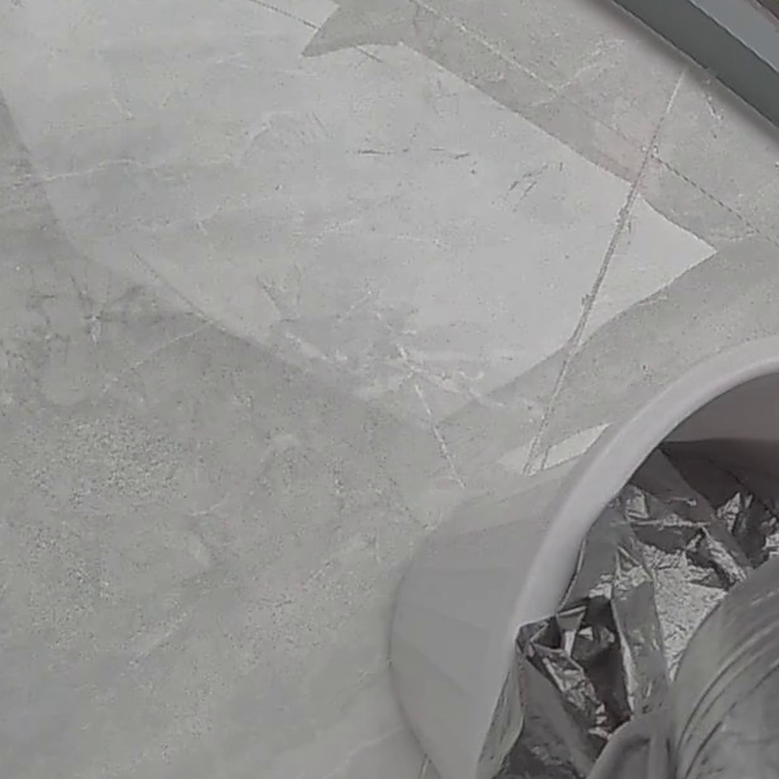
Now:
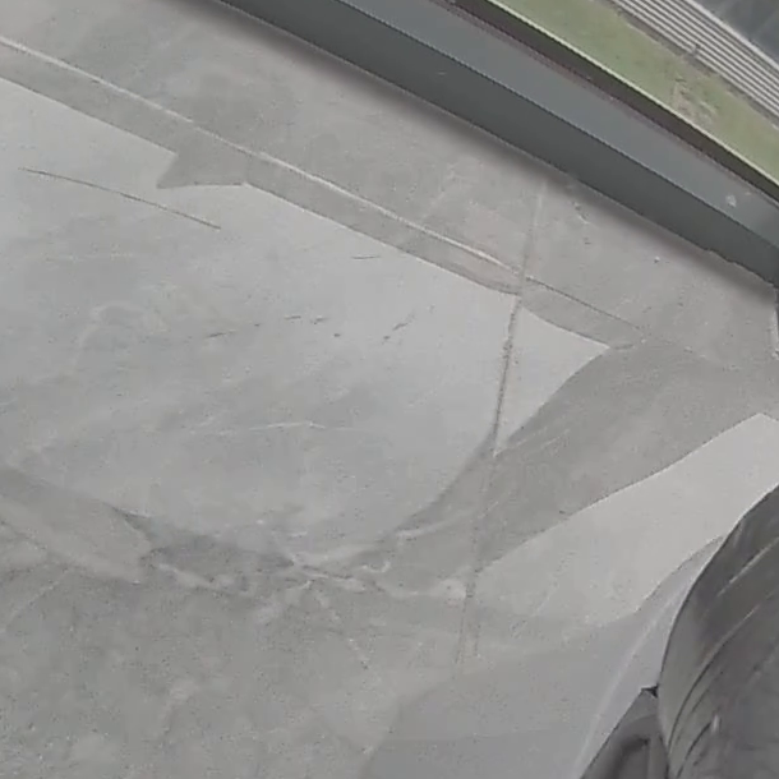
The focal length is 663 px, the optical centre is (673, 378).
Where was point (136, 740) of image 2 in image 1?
[233, 474]
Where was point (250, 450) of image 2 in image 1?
[382, 254]
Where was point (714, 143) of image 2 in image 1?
out of view
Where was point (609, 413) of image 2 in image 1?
[705, 291]
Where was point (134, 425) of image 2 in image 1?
[285, 215]
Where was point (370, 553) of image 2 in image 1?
[468, 362]
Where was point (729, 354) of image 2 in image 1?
out of view
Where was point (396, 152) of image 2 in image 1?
[552, 22]
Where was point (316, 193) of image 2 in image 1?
[474, 47]
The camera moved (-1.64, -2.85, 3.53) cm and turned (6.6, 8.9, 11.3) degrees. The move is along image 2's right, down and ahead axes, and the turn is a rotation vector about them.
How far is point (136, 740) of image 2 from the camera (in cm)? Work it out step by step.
In image 1: (233, 474)
Lens distortion: too large to triangulate
Depth by eye: about 21.2 cm
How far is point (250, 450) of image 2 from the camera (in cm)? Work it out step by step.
In image 1: (382, 254)
Lens distortion: too large to triangulate
Depth by eye: about 30.1 cm
